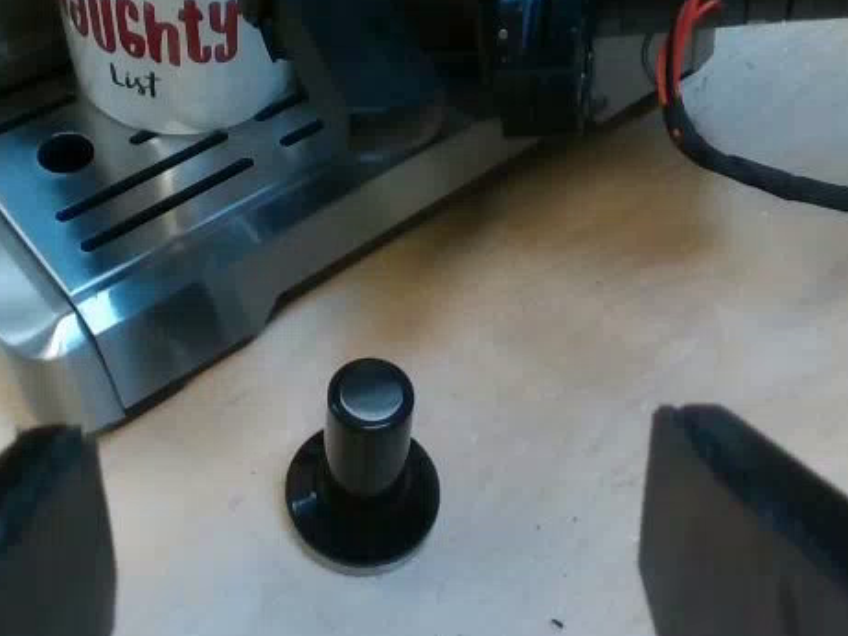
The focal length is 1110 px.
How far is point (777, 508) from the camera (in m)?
0.091
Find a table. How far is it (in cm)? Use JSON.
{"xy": [571, 296], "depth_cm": 41.6}
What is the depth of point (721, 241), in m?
0.436
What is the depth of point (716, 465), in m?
0.099
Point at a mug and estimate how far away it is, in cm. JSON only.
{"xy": [157, 2], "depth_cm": 33.6}
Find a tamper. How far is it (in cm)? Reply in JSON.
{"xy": [363, 465], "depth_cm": 32.0}
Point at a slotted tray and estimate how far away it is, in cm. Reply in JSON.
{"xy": [166, 195], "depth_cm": 36.6}
